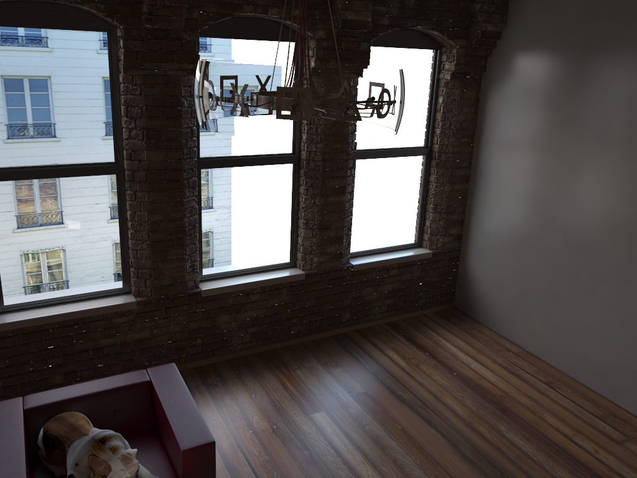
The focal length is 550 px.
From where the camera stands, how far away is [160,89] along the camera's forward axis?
3.94 m

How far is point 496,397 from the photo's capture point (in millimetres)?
4428

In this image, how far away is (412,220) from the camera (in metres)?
5.63

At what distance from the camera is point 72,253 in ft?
13.5

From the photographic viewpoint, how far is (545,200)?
190 inches

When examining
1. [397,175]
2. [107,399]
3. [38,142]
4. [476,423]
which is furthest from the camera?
[397,175]

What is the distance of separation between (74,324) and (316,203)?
2150 millimetres

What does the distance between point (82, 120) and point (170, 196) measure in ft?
2.67

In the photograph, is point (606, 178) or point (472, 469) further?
point (606, 178)

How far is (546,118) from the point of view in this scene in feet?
15.5

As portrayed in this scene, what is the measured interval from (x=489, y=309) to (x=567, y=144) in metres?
1.86

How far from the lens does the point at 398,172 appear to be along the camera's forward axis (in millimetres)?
5378

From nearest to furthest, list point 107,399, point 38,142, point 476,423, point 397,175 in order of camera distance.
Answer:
point 107,399 < point 38,142 < point 476,423 < point 397,175

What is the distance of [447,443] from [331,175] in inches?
90.6

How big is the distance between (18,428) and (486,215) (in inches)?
168

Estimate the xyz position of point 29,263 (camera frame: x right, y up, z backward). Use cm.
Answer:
(-209, -36, -399)

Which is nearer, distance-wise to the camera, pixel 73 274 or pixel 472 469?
pixel 472 469

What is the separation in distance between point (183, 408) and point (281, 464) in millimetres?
864

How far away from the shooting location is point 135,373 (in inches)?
138

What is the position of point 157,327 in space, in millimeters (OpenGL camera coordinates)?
(-1289, -915, -4417)

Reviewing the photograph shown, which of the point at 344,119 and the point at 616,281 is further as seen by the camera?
the point at 616,281

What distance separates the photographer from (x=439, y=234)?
565 cm

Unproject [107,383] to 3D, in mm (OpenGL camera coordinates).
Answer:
(-1292, -1040, -3370)
